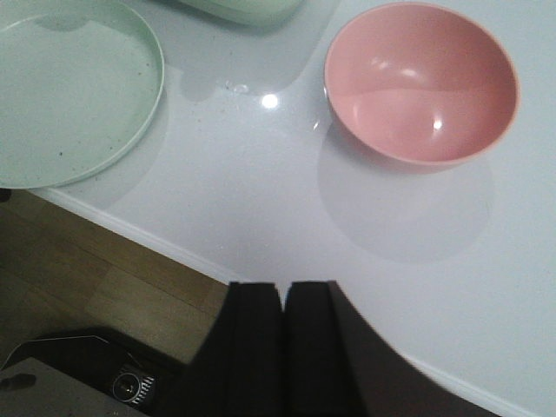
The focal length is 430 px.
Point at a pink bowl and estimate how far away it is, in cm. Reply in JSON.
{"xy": [421, 82], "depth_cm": 35.2}
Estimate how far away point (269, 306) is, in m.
0.097
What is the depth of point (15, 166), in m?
0.324
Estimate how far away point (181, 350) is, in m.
1.013
